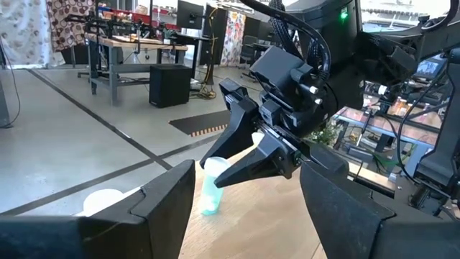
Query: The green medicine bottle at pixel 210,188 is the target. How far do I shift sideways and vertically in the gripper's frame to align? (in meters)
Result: left 0.033 m, then down 0.087 m
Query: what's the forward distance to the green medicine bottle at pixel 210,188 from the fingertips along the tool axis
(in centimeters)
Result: 11.6 cm
